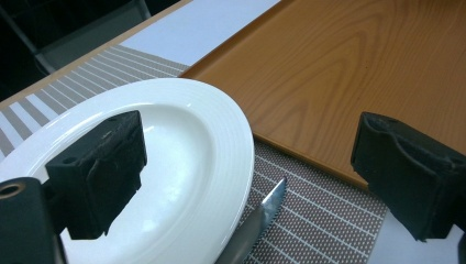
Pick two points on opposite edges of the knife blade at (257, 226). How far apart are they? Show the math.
Physical size ≈ 1.3 cm
Opposite edges: (248, 219), (264, 231)
Size in pixels = √((264 - 248)² + (231 - 219)²) = 20 px
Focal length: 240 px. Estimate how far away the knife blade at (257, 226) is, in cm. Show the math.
Distance from the camera = focal length × physical size / size in pixels = 240 × 1.3 / 20 = 15.6 cm
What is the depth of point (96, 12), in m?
1.701
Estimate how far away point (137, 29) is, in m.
0.460
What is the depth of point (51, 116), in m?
0.302
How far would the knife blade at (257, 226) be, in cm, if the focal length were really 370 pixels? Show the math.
Distance from the camera = focal length × physical size / size in pixels = 370 × 1.3 / 20 = 24.1 cm
